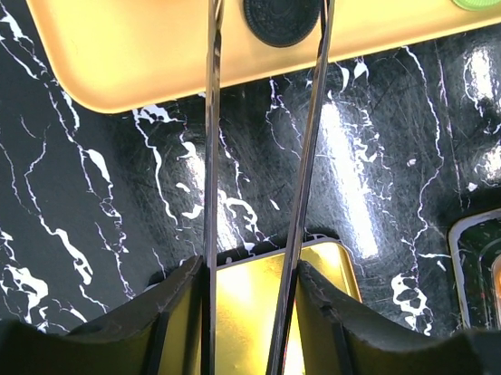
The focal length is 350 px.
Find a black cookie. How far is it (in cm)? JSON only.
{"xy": [280, 18], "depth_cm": 21.4}
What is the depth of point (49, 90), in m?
0.244
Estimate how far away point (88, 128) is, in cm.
25.2
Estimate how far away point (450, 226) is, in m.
0.265
